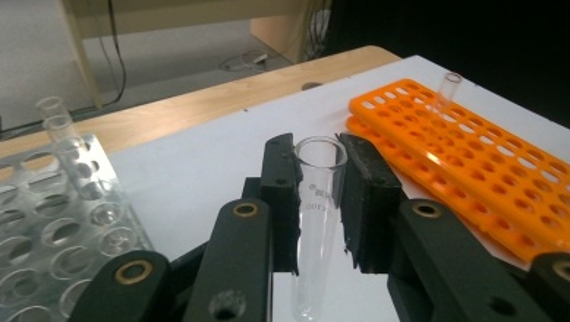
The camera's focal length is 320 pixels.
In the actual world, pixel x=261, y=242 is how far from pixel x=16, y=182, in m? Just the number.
0.219
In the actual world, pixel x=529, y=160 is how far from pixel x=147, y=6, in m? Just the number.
1.468
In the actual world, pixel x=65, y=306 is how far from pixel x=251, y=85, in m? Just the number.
0.406
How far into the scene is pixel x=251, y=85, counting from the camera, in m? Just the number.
0.508
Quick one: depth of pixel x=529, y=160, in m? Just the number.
0.325
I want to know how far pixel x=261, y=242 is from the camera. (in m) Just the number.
0.065
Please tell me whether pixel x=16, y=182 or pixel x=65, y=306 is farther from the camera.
pixel x=16, y=182
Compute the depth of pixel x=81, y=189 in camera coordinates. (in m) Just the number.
0.206
